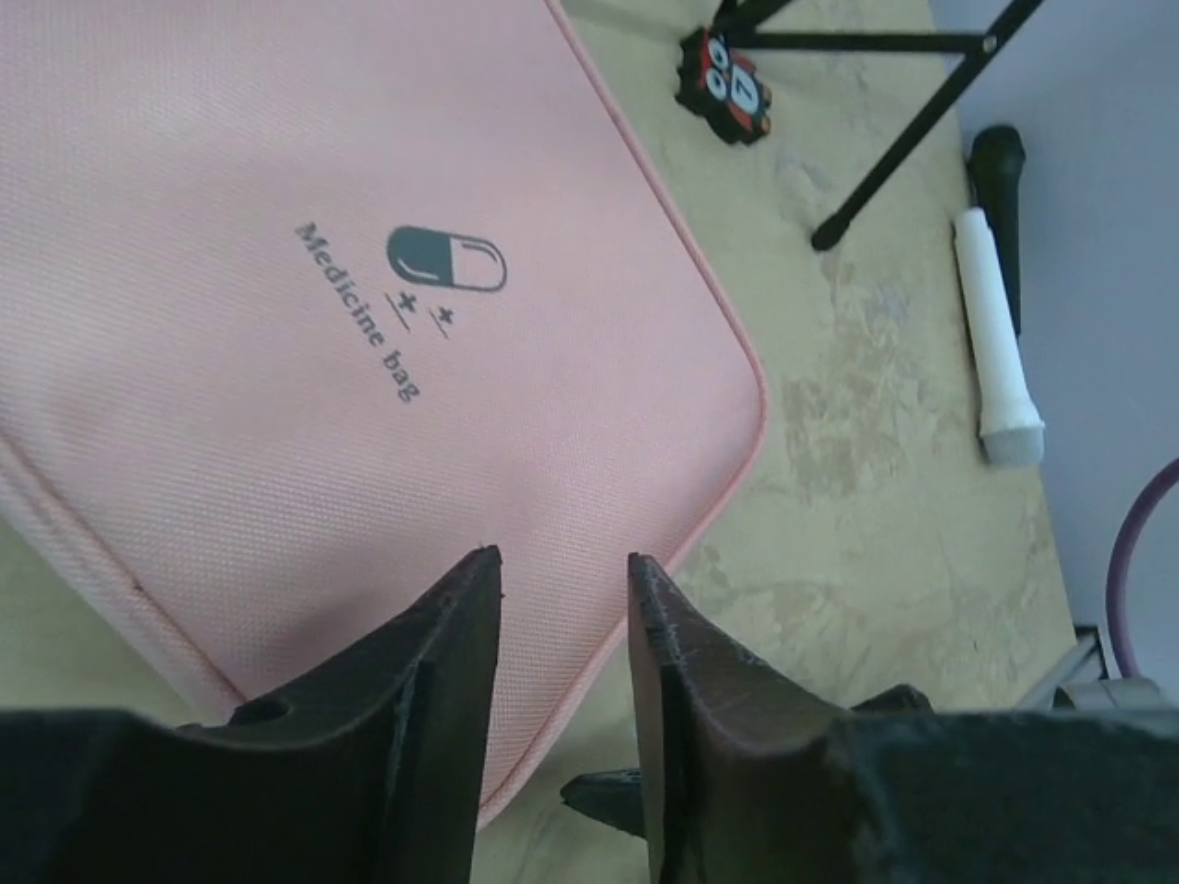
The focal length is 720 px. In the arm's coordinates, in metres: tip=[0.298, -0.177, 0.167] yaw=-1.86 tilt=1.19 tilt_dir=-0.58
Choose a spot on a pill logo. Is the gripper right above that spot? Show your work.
Pill logo: pixel (444, 258)
Going straight down, the gripper lands at: (444, 581)
Offset right in the image ~ -0.006 m
Offset up in the image ~ 0.093 m
Image right, in the arm's axes = (cos(yaw), sin(yaw)) = (cos(-1.86), sin(-1.86)) = (-0.285, -0.958)
Image up, in the arm's axes = (-sin(yaw), cos(yaw)) = (0.958, -0.285)
Move = offset right * image right + offset up * image up = -0.006 * (-0.285, -0.958) + 0.093 * (0.958, -0.285) = (0.091, -0.021) m
Goal = tip + move = (0.298, -0.177) + (0.091, -0.021) = (0.389, -0.198) m
Length of the move = sqrt(0.091**2 + (-0.021)**2) = 0.093 m
Lined up (within 0.02 m)? 0.093 >= 0.02, so no
